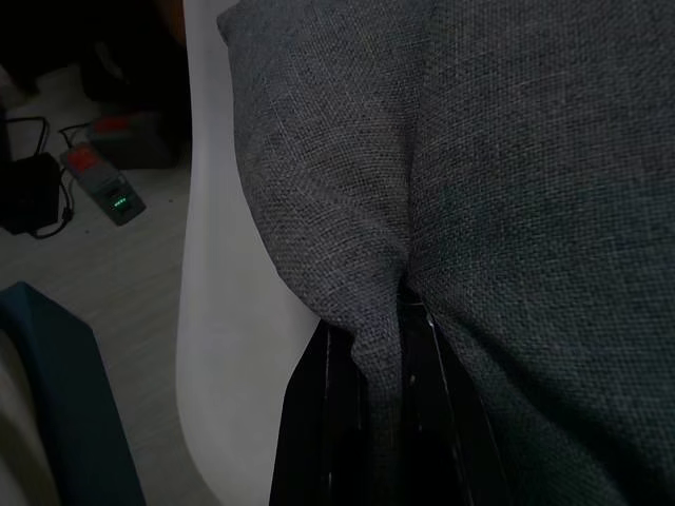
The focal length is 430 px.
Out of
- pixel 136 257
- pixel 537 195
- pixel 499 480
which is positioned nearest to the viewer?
pixel 499 480

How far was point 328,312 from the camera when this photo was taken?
78 millimetres

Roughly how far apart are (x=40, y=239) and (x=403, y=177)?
42.29 inches

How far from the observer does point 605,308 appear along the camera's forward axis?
7.5cm

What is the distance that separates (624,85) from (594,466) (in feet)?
0.232

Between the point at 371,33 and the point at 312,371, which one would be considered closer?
the point at 312,371

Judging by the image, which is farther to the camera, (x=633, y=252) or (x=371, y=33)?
(x=371, y=33)

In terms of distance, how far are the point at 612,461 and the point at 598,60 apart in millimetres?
75

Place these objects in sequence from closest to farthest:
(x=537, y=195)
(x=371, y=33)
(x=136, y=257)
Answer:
(x=537, y=195), (x=371, y=33), (x=136, y=257)

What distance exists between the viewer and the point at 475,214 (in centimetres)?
9.2

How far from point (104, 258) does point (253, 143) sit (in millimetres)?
935

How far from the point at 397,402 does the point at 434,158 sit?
2.16 inches

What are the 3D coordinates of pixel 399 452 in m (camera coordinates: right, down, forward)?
(0.010, 0.035, 0.074)

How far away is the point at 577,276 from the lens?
7.8 centimetres

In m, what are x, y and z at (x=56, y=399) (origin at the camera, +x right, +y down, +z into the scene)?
(-0.387, 0.204, 0.587)

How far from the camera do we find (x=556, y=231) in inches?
3.21

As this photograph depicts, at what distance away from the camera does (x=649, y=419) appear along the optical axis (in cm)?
7.0

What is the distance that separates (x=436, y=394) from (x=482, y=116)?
60 mm

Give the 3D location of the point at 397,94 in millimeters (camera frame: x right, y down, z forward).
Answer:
(14, -38, 106)

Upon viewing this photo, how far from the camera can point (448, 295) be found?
91mm

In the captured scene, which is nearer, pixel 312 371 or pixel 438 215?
pixel 312 371

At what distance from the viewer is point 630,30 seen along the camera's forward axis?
8.6 cm

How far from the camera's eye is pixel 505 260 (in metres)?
0.086
